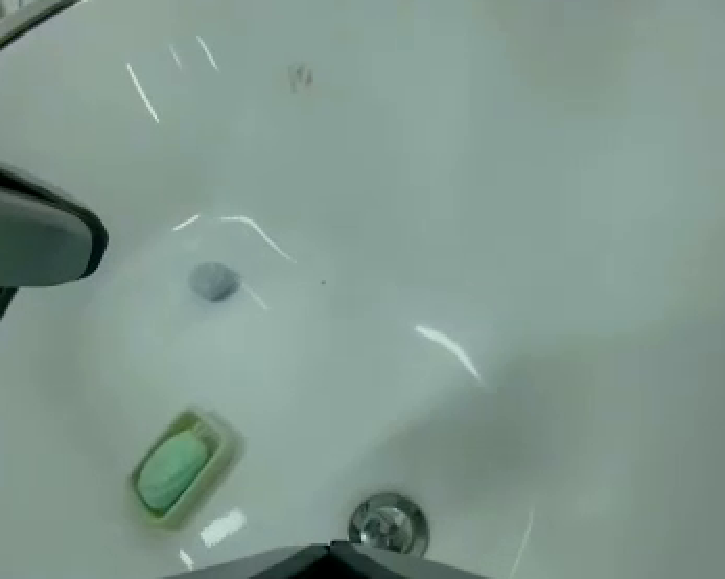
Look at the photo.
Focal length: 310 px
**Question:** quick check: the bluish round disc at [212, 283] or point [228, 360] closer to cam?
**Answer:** point [228, 360]

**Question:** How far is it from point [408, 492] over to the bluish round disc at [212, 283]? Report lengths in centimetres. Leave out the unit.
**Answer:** 36.3

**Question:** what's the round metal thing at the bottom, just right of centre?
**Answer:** It's a sink drain.

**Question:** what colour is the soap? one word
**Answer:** Green

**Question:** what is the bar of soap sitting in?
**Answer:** The soap is in a small rectangular soap dish.

